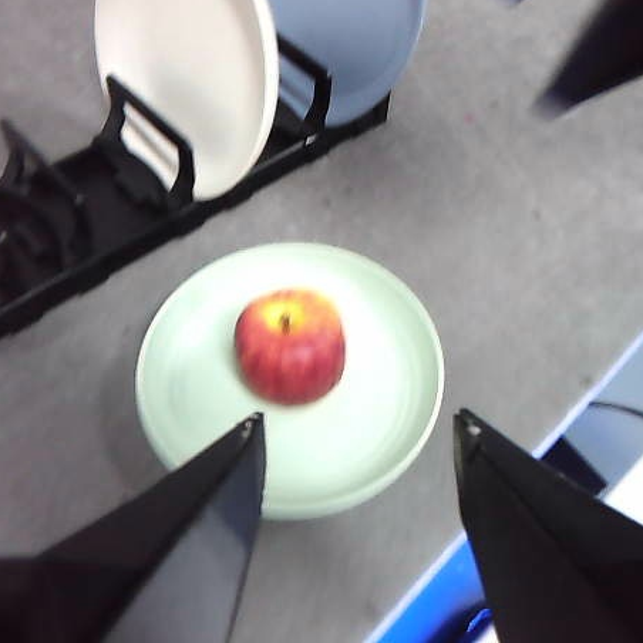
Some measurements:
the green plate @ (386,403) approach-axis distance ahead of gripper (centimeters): 26.8
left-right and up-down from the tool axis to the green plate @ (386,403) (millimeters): right: 17, down: 144
